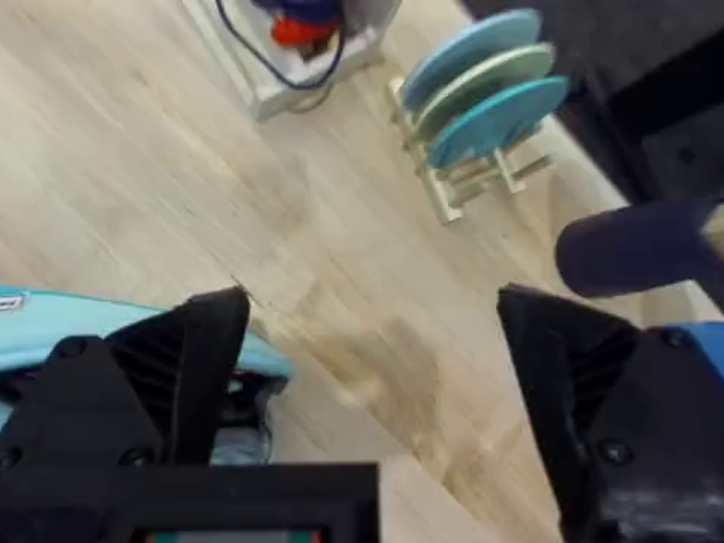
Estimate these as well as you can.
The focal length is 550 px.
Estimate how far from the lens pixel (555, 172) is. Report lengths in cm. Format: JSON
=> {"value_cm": 50.8}
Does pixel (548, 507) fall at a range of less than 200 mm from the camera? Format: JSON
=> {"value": false}
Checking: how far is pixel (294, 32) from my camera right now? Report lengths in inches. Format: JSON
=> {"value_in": 15.5}
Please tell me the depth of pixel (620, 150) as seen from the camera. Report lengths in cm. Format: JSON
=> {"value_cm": 157.6}
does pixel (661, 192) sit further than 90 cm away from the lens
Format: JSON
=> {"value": true}
